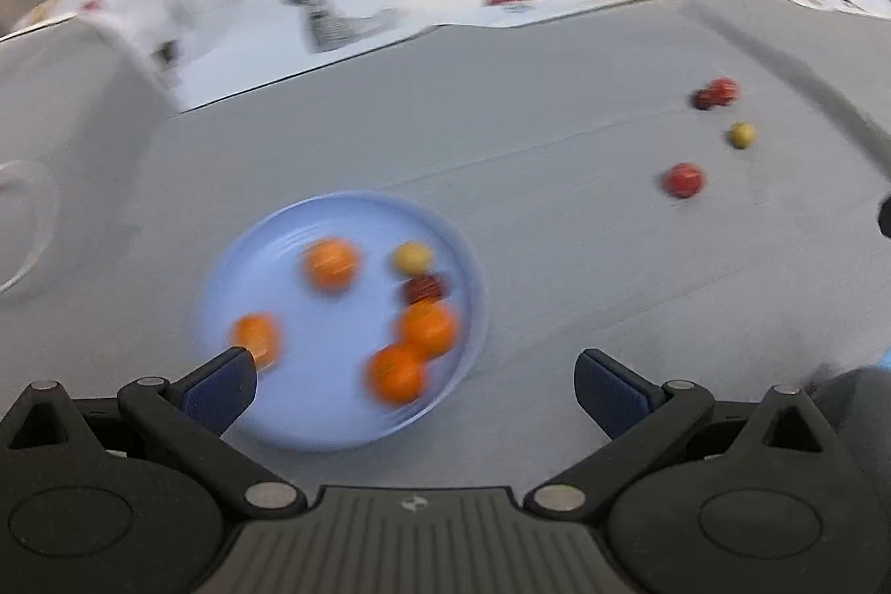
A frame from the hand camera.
Determine whether the orange fruit at (x=427, y=325) is narrower than 2 centimeters. Write 1 for yes and 0 for no. 0
Out of the orange fruit at (x=427, y=325) and the red fruit at (x=684, y=179), which is closer in? orange fruit
